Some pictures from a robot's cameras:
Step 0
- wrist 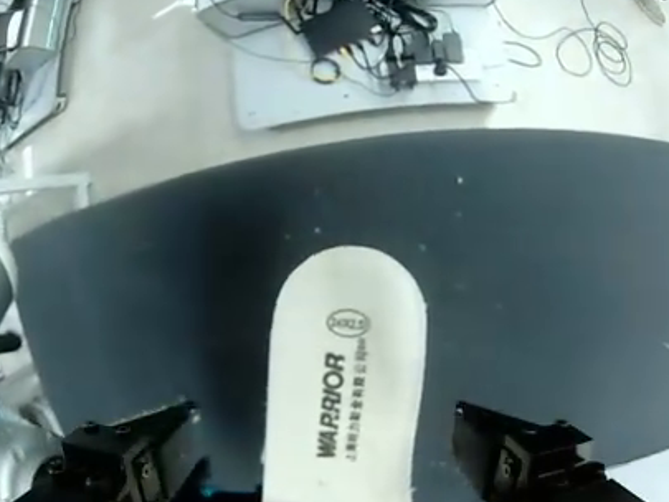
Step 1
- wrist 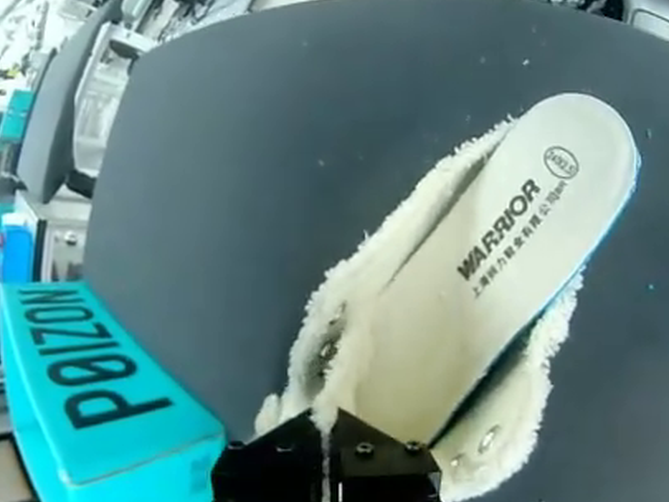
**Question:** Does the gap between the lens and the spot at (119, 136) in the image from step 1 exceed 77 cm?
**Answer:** No.

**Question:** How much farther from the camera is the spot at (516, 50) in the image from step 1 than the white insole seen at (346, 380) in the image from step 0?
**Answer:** 3.5 cm.

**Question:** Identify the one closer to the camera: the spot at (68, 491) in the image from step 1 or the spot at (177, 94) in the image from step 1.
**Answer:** The spot at (68, 491) in the image from step 1.

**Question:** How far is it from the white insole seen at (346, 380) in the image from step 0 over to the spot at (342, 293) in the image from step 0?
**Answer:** Roughly 3.8 cm.

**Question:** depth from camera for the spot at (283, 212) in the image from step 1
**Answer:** Roughly 25.6 cm.

